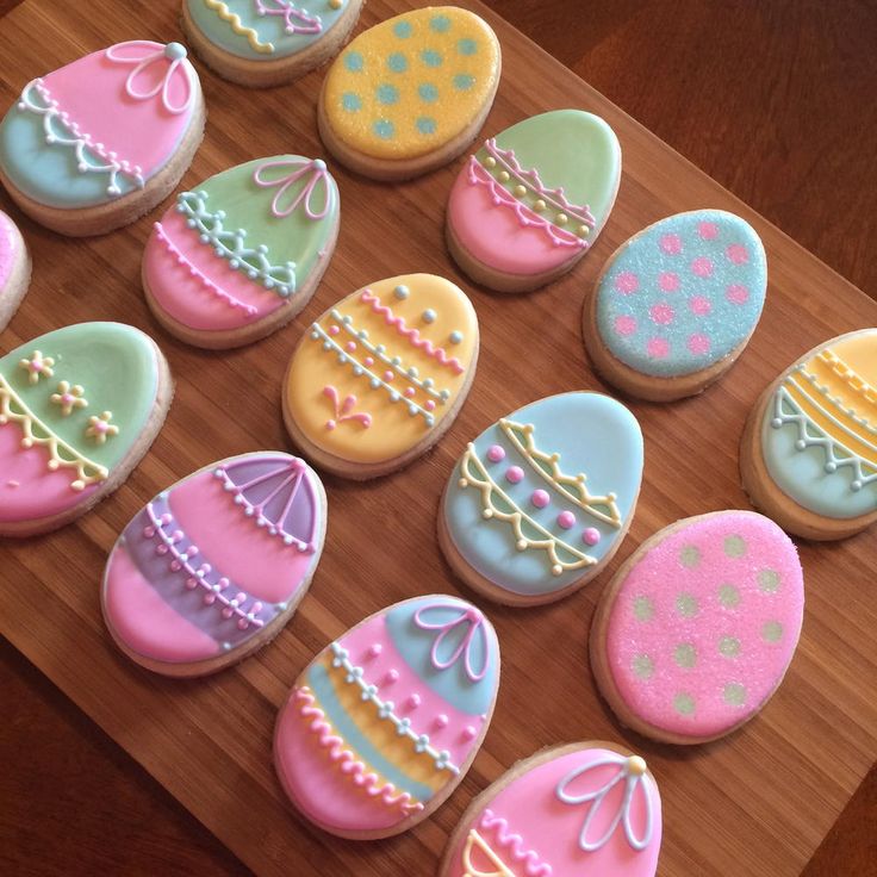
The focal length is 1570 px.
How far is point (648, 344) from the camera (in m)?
0.514
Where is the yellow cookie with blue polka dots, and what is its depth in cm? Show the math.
Location: (410, 92)
Edge pixels: (334, 154), (489, 28)
Size in pixels = sqrt((489 - 334)^2 + (154 - 28)^2) = 200 px
Real size: about 6.8 cm
Depth = focal length * real size / size in pixels = 1570 * 6.8 / 200 = 53.4 cm
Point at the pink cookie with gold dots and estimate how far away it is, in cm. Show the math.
Location: (698, 626)
Edge pixels: (632, 726), (770, 521)
Size in pixels = sqrt((770 - 632)^2 + (726 - 521)^2) = 247 px
Real size: about 7.8 cm
Depth = focal length * real size / size in pixels = 1570 * 7.8 / 247 = 49.6 cm
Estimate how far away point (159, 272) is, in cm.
51.4
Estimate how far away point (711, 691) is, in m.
0.491
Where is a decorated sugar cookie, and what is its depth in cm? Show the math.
Location: (389, 716)
Edge pixels: (310, 819), (477, 609)
Size in pixels = sqrt((477 - 310)^2 + (819 - 609)^2) = 268 px
Real size: about 8.2 cm
Depth = focal length * real size / size in pixels = 1570 * 8.2 / 268 = 48.0 cm
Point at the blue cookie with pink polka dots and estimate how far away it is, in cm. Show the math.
Location: (682, 293)
Edge pixels: (610, 353), (756, 234)
Size in pixels = sqrt((756 - 610)^2 + (353 - 234)^2) = 188 px
Real size: about 6.2 cm
Depth = focal length * real size / size in pixels = 1570 * 6.2 / 188 = 51.8 cm
